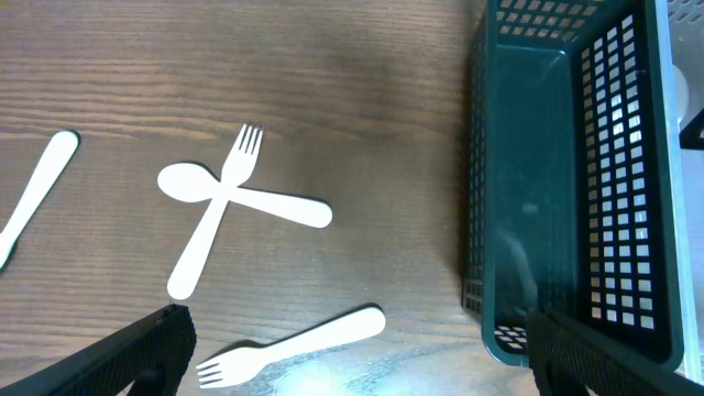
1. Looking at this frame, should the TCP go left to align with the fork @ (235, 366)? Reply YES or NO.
YES
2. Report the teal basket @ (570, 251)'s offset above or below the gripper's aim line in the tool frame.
4.3in down
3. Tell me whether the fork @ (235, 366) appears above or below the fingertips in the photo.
below
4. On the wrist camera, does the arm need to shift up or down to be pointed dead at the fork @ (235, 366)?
down
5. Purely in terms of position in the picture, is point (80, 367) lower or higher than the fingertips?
lower
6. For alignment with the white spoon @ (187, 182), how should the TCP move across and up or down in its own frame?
5.9in left, then 2.2in down
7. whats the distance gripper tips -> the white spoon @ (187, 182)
10.8in
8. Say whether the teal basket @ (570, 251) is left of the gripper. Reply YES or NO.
NO
